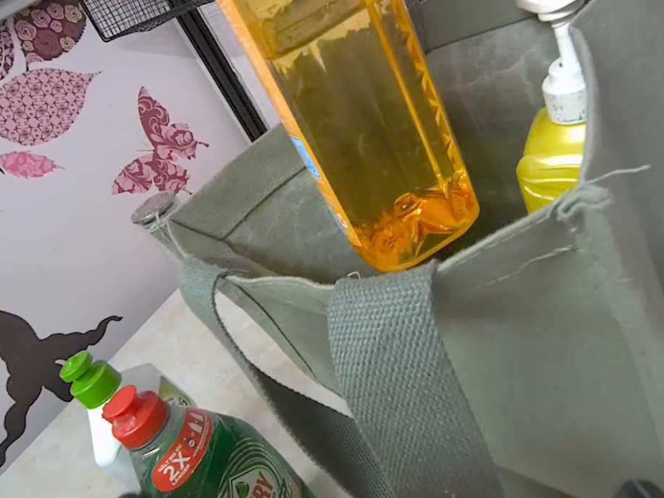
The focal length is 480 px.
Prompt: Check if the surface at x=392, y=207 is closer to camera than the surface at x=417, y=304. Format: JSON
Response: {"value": false}

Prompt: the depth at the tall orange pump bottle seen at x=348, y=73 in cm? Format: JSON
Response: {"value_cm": 20.7}

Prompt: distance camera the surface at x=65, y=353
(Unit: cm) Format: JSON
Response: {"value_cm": 80.2}

